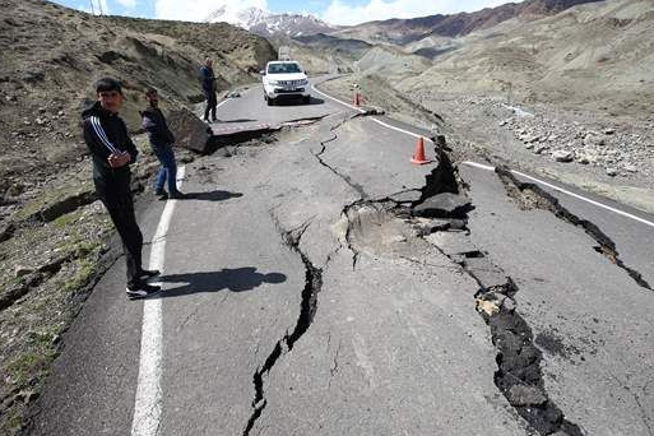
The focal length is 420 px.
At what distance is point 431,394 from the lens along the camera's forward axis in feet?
9.82

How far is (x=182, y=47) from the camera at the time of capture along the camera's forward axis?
3590 centimetres

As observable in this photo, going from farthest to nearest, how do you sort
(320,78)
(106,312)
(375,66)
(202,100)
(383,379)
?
(375,66) → (320,78) → (202,100) → (106,312) → (383,379)

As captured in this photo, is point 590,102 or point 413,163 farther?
point 590,102

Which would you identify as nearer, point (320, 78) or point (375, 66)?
point (320, 78)

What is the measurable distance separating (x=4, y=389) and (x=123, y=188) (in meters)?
1.91

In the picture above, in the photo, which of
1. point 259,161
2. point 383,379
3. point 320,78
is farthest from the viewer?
point 320,78

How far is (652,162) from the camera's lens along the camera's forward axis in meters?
13.8

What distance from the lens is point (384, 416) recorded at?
111 inches

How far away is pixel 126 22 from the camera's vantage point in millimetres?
46114

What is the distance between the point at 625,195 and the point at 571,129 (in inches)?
426

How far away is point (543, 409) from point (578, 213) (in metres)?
4.54

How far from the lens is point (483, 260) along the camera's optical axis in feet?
15.8

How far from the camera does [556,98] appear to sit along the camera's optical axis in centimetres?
2758

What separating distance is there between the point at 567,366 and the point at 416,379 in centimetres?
124

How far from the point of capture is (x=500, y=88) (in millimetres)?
34935

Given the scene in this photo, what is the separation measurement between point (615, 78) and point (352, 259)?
1228 inches

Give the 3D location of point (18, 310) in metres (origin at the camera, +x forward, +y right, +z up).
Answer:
(4.30, -3.13, -0.94)

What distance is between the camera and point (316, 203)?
6407 mm

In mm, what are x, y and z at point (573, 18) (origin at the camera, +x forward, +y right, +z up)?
(54330, 31570, 25606)

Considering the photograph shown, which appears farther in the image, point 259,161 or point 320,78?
point 320,78

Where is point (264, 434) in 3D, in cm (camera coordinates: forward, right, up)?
(267, -39, -135)

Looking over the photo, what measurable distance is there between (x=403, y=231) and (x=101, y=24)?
85.5ft
